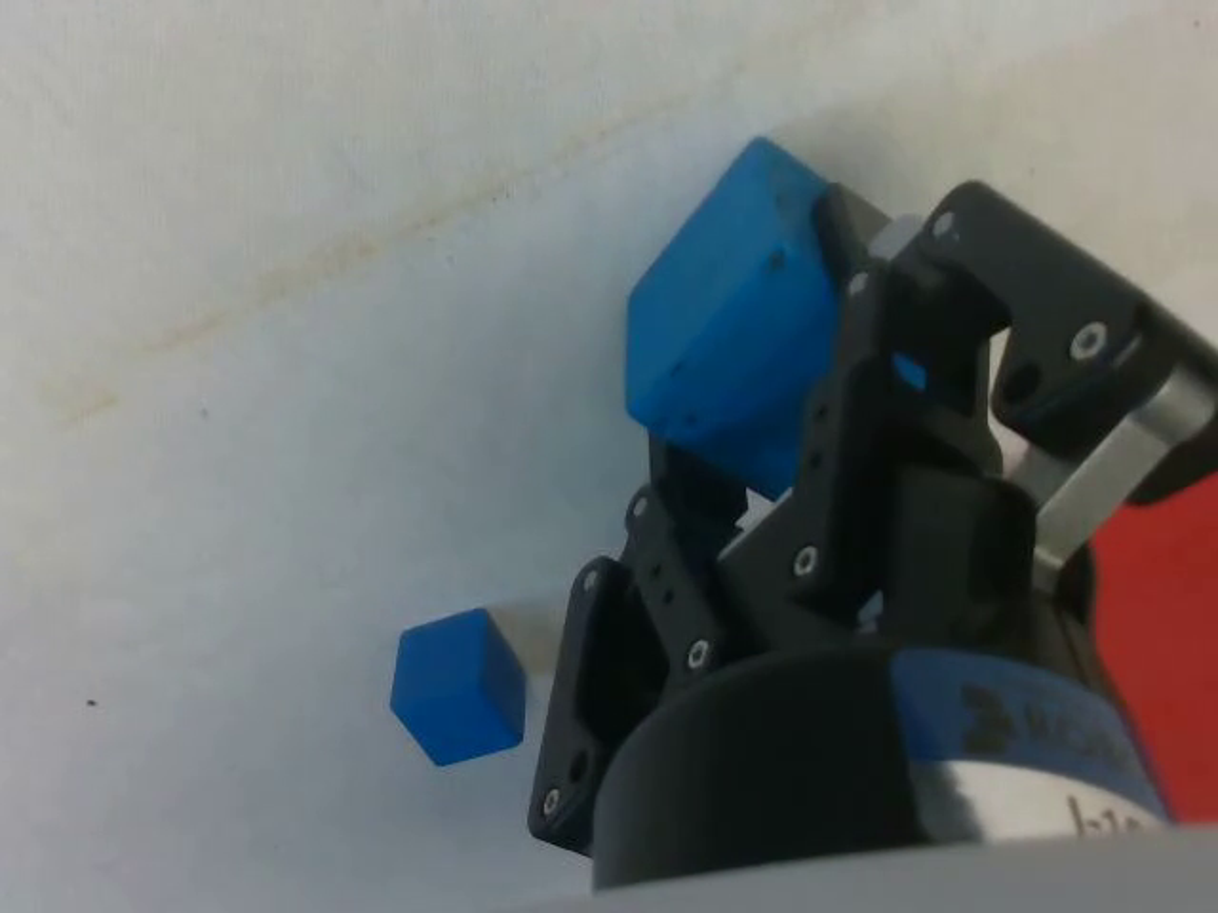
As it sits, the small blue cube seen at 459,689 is 3 centimetres tall.
